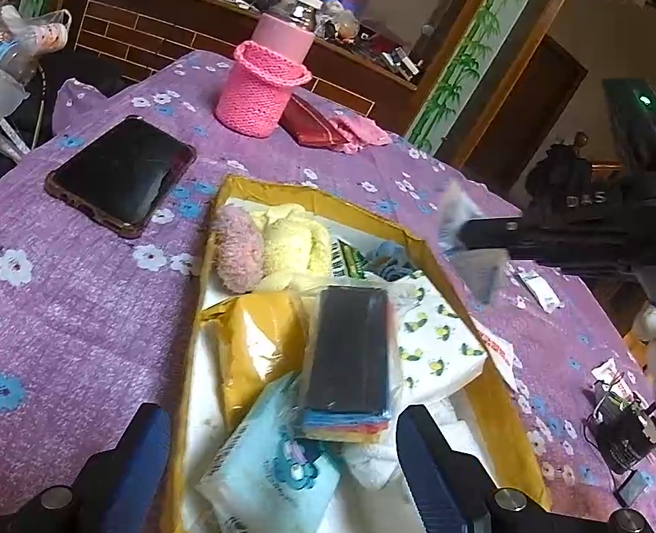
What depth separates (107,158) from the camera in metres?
0.30

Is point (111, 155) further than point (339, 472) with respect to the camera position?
Yes

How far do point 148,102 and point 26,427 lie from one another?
389 mm

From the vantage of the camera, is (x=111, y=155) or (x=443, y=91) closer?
(x=111, y=155)

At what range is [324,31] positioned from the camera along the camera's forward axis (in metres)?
1.19

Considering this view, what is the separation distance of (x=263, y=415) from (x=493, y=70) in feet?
5.20

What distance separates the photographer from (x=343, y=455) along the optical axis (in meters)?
0.19

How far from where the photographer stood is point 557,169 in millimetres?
3027

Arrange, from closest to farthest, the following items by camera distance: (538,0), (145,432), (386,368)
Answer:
(145,432)
(386,368)
(538,0)

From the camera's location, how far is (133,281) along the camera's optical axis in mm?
238

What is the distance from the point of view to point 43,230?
22.3 centimetres

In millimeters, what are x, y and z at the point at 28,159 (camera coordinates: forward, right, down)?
(273, -227, -87)

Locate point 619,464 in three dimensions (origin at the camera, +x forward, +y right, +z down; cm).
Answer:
(34.0, 30.3, 19.1)

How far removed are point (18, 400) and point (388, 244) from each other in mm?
306

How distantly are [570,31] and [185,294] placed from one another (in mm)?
5345

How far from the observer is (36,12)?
3.630 feet

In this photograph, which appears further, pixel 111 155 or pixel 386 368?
pixel 111 155

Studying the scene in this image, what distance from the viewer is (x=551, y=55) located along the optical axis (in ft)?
13.48

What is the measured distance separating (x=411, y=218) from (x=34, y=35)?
100.3cm

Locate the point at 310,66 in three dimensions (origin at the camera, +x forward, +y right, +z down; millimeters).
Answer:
(1227, -41, -604)

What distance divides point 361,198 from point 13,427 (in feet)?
1.44

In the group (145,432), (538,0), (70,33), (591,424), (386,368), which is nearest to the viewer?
(145,432)

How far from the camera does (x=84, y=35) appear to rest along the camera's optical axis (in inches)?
42.89
